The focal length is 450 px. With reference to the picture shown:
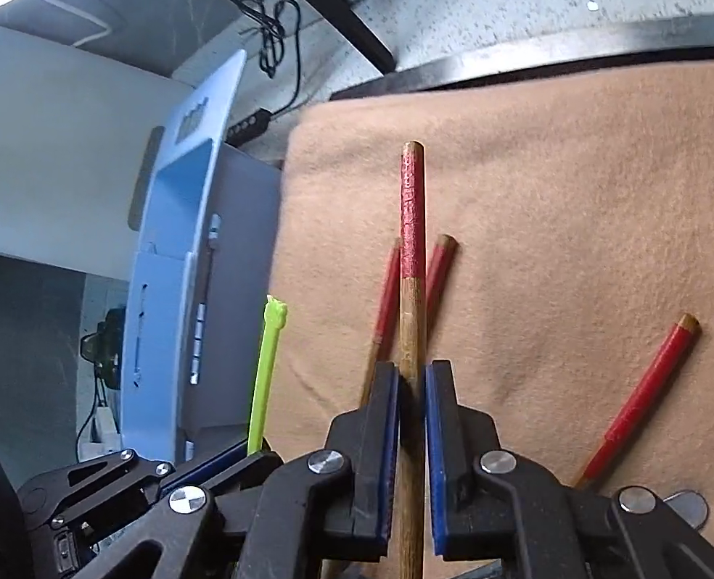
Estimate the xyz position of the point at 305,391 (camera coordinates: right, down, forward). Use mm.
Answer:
(-29, 55, 239)

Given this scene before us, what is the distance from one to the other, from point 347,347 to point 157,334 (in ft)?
0.851

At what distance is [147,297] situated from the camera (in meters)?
0.392

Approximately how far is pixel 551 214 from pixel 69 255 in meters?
0.565

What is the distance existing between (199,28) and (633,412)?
20.76 inches

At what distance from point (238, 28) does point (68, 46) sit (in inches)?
10.37

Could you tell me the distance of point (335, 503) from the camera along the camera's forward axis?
0.251 feet

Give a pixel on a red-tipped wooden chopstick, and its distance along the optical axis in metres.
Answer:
[410,277], 0.131 metres

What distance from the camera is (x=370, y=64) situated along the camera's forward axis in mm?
305

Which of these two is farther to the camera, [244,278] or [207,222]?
[244,278]

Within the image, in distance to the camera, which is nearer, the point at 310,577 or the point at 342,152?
the point at 310,577

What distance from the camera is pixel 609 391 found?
13.0 centimetres

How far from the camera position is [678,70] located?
11.5cm

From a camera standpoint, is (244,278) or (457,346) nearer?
(457,346)

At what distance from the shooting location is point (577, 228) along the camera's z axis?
14.5 centimetres

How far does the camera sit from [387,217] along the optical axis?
0.212 meters

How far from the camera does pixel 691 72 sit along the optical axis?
0.111m

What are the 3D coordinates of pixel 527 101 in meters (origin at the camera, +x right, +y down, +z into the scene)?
(0.068, -0.076, 0.161)
